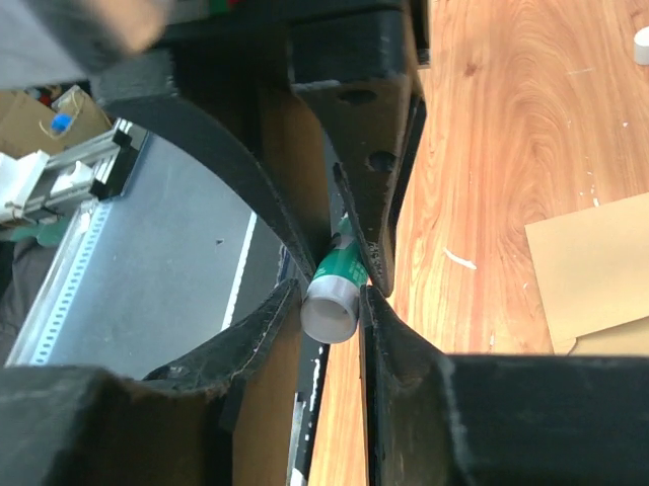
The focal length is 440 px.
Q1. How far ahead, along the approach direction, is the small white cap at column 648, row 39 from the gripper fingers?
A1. Roughly 24.6 cm.

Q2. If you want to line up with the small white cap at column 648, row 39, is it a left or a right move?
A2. Right.

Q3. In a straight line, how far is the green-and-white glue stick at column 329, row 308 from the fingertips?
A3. Roughly 1.0 cm.

